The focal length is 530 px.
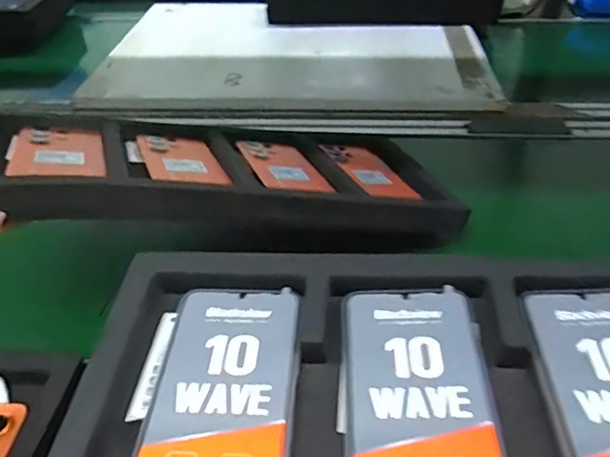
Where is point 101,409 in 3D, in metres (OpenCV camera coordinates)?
(-0.108, 0.096, 0.295)

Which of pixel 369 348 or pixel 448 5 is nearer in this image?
pixel 369 348

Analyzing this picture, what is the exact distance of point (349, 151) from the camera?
0.685 metres

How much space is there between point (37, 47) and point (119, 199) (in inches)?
34.81

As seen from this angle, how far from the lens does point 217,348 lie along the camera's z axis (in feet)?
1.065

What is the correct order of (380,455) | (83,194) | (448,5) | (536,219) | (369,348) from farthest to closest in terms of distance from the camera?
(448,5) → (536,219) → (83,194) → (369,348) → (380,455)

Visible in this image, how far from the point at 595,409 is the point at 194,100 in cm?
71.9

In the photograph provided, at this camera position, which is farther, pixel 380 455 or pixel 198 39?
pixel 198 39

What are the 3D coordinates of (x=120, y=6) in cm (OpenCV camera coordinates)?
(-45.1, -54.6, 130.6)

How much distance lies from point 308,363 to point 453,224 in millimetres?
312

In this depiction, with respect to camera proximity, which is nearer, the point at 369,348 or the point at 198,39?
the point at 369,348

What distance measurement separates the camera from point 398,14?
108.0 cm

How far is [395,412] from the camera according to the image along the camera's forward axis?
0.288 m

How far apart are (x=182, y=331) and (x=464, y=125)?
59.7 cm

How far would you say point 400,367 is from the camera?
307 mm

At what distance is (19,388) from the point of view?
46.5 centimetres

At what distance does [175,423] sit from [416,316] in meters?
0.151

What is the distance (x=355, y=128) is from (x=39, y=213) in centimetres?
46.2

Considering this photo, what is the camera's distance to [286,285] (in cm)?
35.0

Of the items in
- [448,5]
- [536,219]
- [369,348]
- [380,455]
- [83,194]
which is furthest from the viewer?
[448,5]

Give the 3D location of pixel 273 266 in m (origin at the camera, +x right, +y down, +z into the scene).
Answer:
(-0.021, 0.025, 0.357)

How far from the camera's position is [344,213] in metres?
0.532

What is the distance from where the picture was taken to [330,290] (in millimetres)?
344
